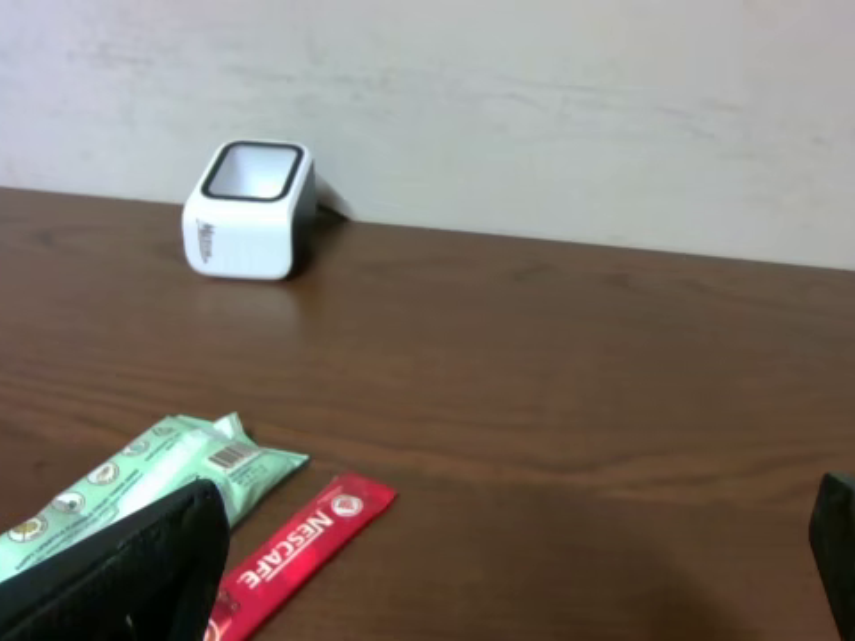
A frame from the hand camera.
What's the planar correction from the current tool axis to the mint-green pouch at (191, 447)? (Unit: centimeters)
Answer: You'd move 16.2 centimeters left and 10.9 centimeters down.
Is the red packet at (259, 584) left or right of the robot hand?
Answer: Confirmed: left.
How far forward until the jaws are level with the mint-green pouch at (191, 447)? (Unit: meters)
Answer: About 0.164 meters along the axis.
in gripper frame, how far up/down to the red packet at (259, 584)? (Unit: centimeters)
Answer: Go 13.5 centimeters down.
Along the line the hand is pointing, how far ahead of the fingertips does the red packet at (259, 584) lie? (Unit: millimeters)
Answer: Close to 104 millimeters.
